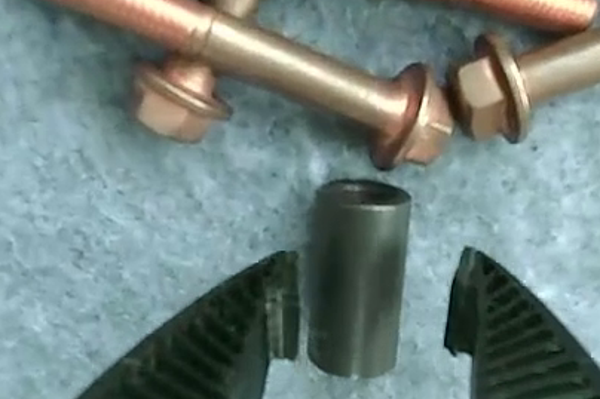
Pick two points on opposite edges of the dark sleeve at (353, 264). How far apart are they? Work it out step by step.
Real size ≈ 3.7 cm
Opposite edges: (343, 375), (362, 180)
Size in pixels = √((362 - 343)² + (375 - 180)²) = 196 px
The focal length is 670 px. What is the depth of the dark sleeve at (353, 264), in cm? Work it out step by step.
Distance from the camera = focal length · real size / size in pixels = 670 · 3.7 / 196 = 12.6 cm
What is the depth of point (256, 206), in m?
0.133
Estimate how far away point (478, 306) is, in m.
0.108
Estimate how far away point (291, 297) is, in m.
0.116
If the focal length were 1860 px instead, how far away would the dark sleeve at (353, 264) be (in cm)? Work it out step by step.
Distance from the camera = focal length · real size / size in pixels = 1860 · 3.7 / 196 = 35.1 cm
